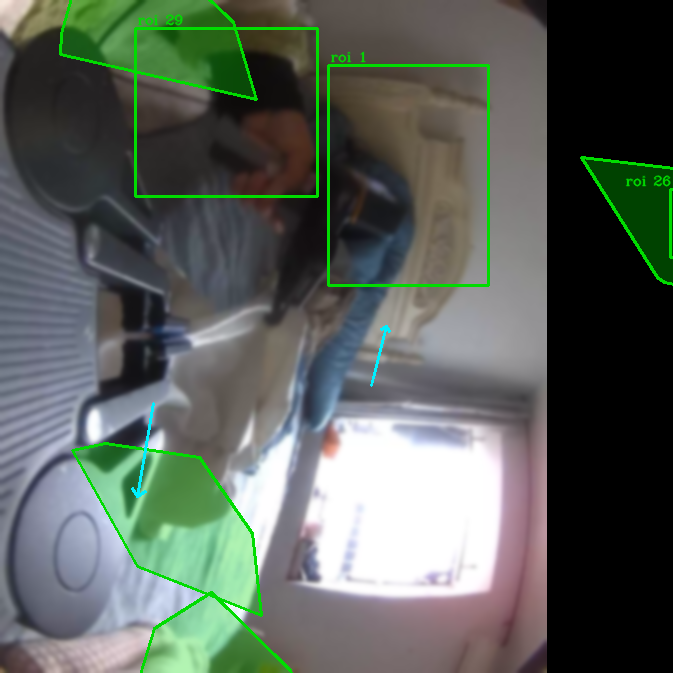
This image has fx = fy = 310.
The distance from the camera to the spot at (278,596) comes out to 161.5 centimetres.
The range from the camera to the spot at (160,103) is 29.7 centimetres.
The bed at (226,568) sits 70.8 centimetres from the camera.
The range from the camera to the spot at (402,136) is 109.4 centimetres.
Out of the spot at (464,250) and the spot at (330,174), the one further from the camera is the spot at (464,250).
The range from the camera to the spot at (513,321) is 163.4 centimetres.
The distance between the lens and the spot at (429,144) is 107.2 centimetres.
